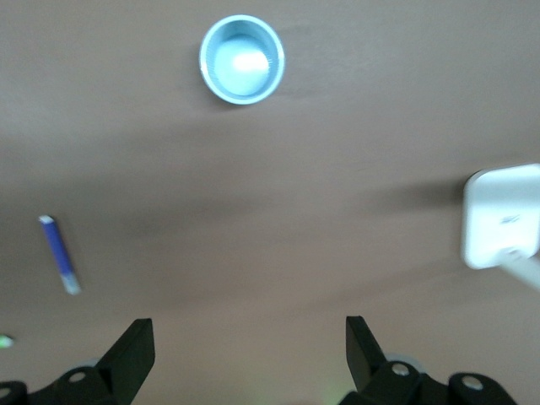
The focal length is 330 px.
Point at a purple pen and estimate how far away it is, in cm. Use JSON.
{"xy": [57, 251], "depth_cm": 50.1}
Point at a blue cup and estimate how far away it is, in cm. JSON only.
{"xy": [243, 59], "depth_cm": 43.1}
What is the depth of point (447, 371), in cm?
64.3
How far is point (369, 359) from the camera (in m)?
0.114
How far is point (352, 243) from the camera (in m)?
0.537
